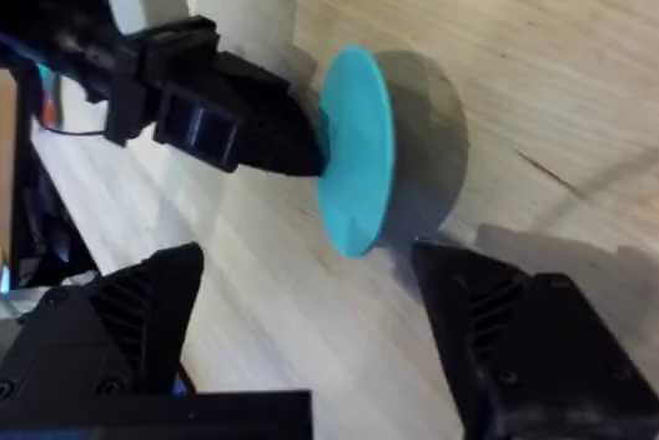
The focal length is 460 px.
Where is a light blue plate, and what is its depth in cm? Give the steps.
Pixel: (355, 120)
Endpoints: (354, 48), (358, 256)
Span in the image = sqrt((358 - 354)^2 + (256 - 48)^2) = 208 px
True span ≈ 10.9 cm
Depth = focal length * true span / span in the image = 460 * 10.9 / 208 = 24.1 cm
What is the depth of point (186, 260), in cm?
17.2
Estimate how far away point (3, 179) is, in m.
1.387
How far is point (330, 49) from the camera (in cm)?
29.3
